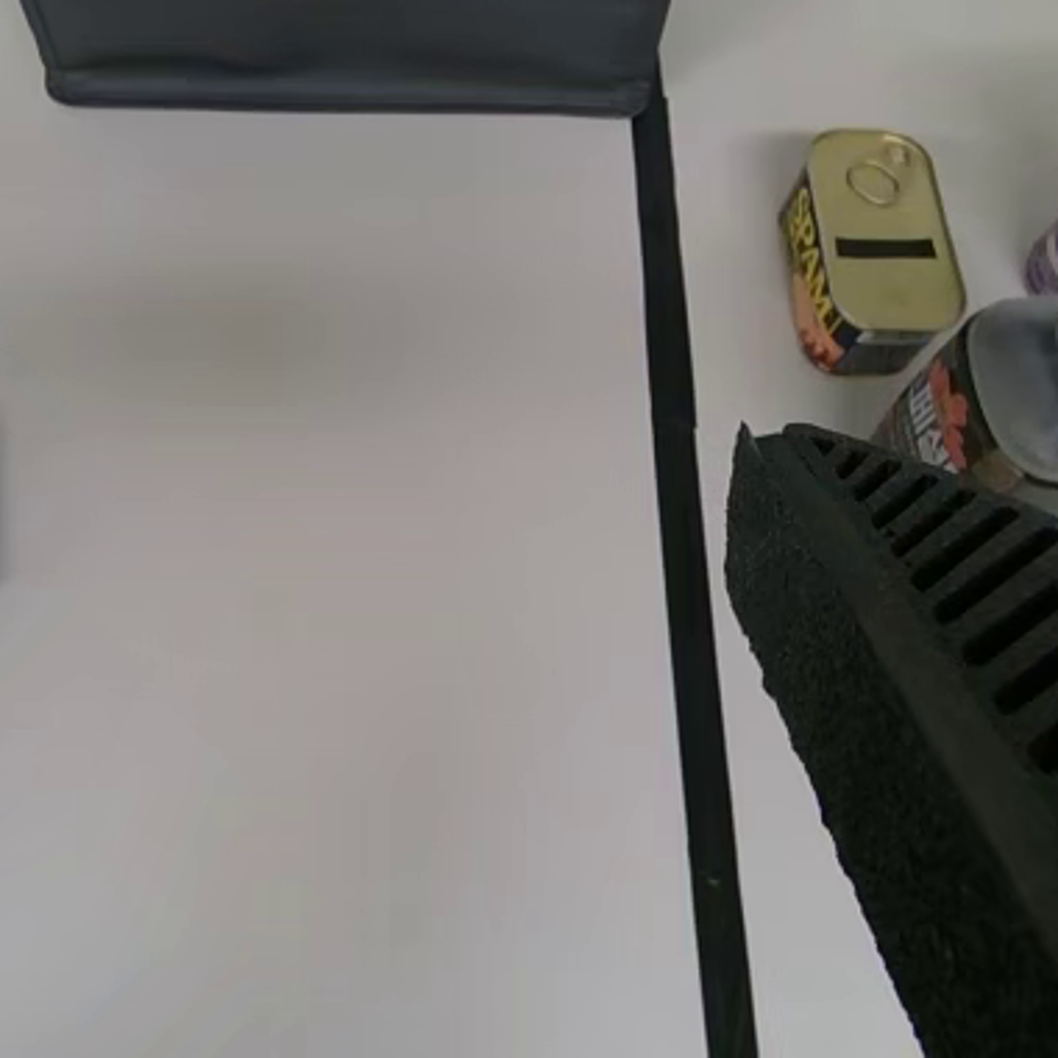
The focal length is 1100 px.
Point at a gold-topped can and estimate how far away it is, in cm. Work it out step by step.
Position in the image: (867, 238)
Edges: (850, 131), (890, 370)
Size in pixels = sqrt((890 - 850)**2 + (370 - 131)**2) = 242 px
Real size ~ 11.0 cm
Depth = focal length * real size / size in pixels = 1100 * 11.0 / 242 = 50.0 cm
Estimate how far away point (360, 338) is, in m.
0.490
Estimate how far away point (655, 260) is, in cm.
50.9
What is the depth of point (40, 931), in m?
0.390
